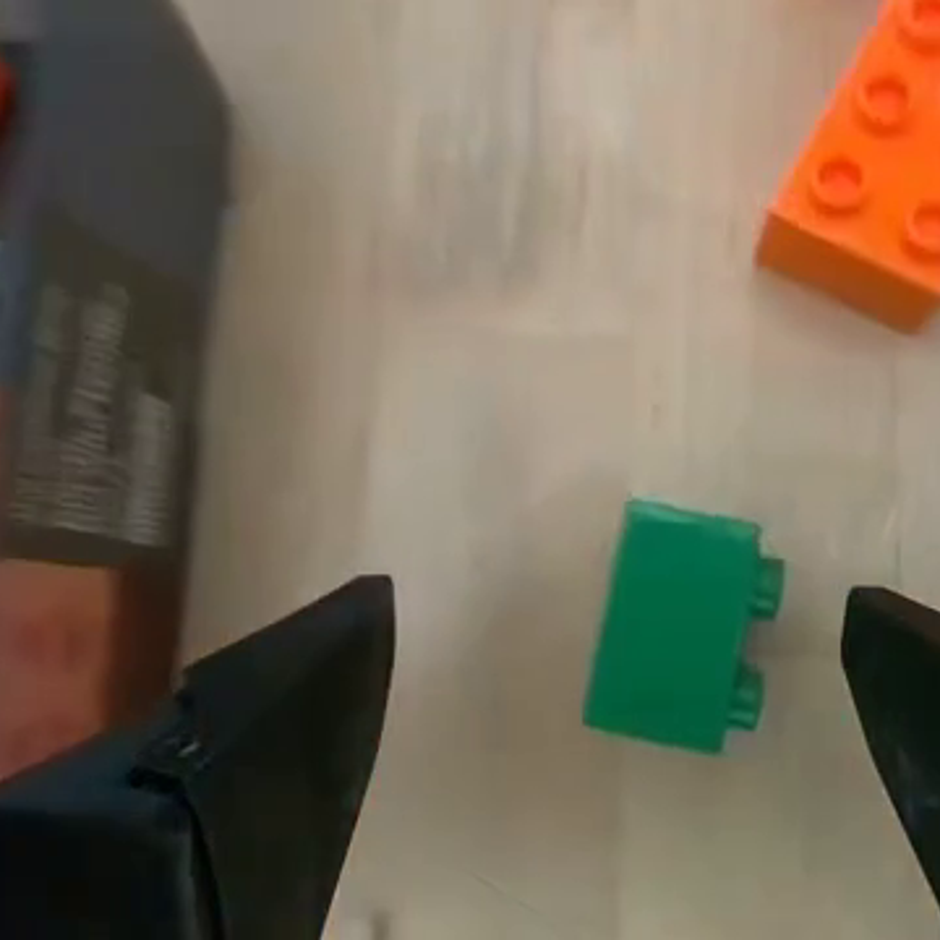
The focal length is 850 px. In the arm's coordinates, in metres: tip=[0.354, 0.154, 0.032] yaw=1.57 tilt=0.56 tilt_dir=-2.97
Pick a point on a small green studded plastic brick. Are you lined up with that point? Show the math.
Small green studded plastic brick: pixel (682, 627)
Going straight down, the gripper lands at: (634, 627)
Error right in the image ≈ 0.007 m
Error up in the image ≈ 0.000 m
Image right, in the arm's axes = (cos(yaw), sin(yaw)) = (cos(1.57), sin(1.57)) = (0.001, 1.000)
Image up, in the arm's axes = (-sin(yaw), cos(yaw)) = (-1.000, 0.001)
Move = error right × image right + error up × image up = 0.007 × (0.001, 1.000) + 0.000 × (-1.000, 0.001) = (0.000, 0.007) m
Goal = tip + move = (0.354, 0.154) + (0.000, 0.007) = (0.354, 0.161) m
Length of the move = √(0.000² + 0.007²) = 0.007 m
Lined up (within 0.02 m)? 0.007 < 0.02, so yes
